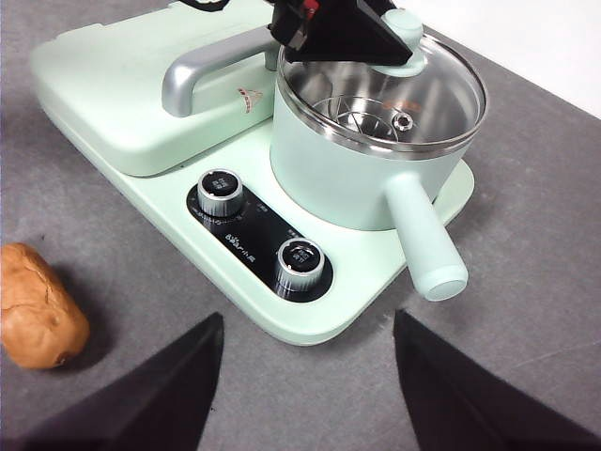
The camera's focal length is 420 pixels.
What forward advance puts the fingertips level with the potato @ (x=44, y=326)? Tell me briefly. The along-axis distance from the fingertips to the potato @ (x=44, y=326) works out to 12.2 centimeters.
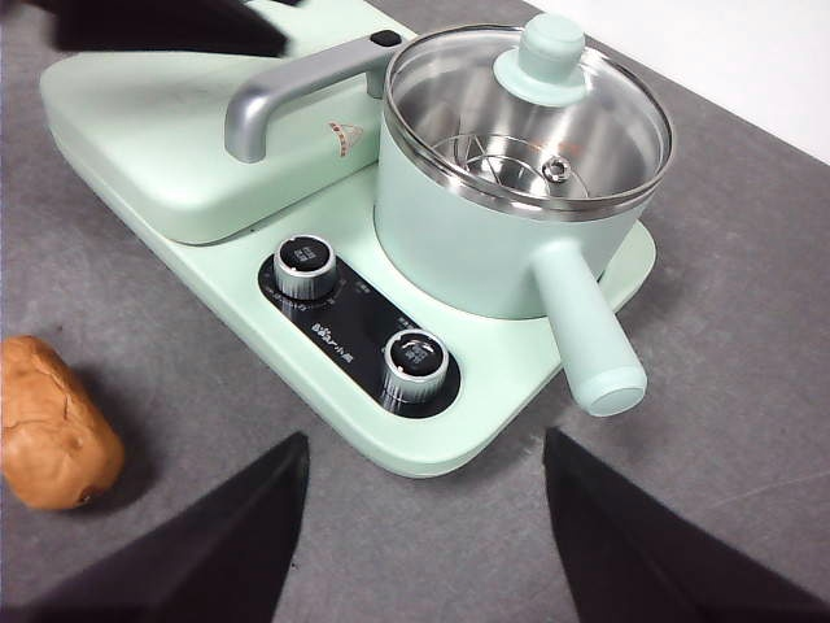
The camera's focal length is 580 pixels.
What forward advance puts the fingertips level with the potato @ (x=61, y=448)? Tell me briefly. The along-axis distance from the fingertips to the potato @ (x=61, y=448) works out to 12.2 centimeters.
